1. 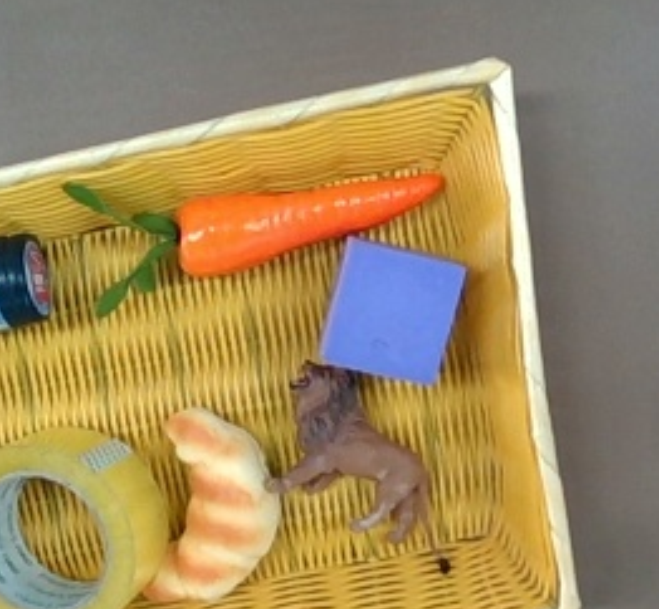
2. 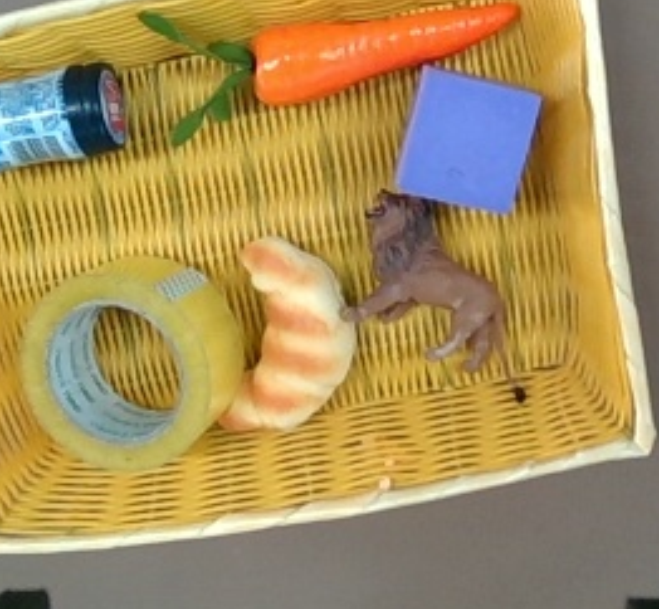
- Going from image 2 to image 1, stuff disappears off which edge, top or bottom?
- Bottom
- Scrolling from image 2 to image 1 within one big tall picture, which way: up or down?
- Up
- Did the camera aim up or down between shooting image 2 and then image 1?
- Up
